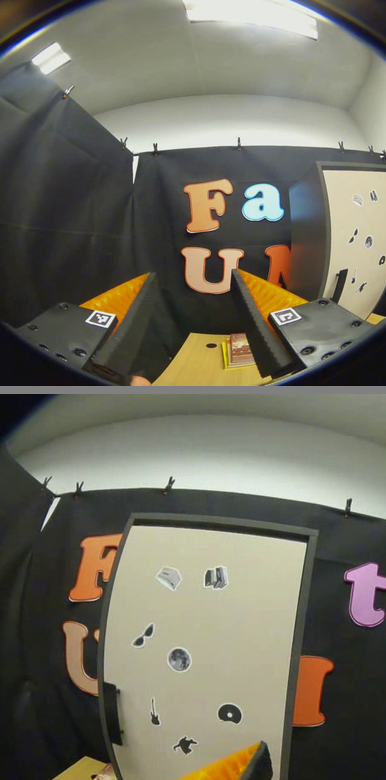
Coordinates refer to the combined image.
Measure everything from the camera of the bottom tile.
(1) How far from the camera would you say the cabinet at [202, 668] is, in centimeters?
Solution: Somewhere near 45.0cm.
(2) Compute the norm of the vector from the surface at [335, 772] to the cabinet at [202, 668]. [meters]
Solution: Around 1.166m.
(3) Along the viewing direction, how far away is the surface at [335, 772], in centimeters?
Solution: About 89.6cm from the camera.
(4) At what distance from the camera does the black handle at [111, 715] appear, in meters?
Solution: Estimated at 0.483m.
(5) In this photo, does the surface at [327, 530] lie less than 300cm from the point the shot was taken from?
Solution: Yes.
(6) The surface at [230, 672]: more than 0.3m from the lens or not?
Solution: Yes.
